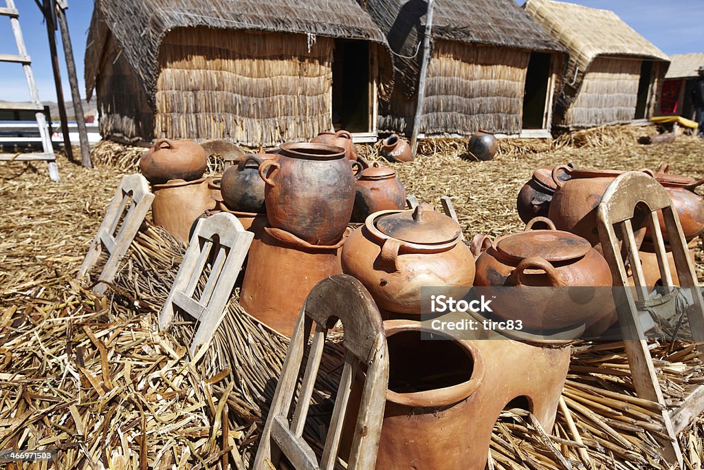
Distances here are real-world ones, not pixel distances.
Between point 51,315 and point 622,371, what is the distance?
345 centimetres

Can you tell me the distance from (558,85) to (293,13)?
774 cm

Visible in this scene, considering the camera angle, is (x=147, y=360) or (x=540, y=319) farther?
(x=147, y=360)

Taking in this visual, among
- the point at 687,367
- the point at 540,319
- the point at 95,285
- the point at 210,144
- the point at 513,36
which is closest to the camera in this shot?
the point at 540,319

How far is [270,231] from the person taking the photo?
3086 mm

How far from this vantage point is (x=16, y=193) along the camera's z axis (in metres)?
6.64

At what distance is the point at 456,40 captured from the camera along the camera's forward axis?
10.2m

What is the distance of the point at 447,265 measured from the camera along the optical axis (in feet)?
7.17

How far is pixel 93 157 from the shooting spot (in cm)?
955

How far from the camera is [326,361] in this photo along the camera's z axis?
255 cm

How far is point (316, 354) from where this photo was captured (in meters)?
1.78

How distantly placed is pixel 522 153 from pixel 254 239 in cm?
969

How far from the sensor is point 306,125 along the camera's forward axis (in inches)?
354

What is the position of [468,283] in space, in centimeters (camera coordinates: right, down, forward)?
(54, 23, 224)

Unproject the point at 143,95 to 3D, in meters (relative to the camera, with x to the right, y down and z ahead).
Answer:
(-3.46, -2.30, 7.96)

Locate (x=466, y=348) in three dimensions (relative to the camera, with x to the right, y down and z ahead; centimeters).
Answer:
(46, 45, 192)

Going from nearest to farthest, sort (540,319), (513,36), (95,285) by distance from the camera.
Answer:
(540,319) → (95,285) → (513,36)

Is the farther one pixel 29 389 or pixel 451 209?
pixel 451 209

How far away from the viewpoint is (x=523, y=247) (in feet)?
7.09

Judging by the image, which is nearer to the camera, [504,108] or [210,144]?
[210,144]

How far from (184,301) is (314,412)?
1350mm

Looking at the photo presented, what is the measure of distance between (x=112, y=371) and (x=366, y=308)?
192cm

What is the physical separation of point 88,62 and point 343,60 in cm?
599
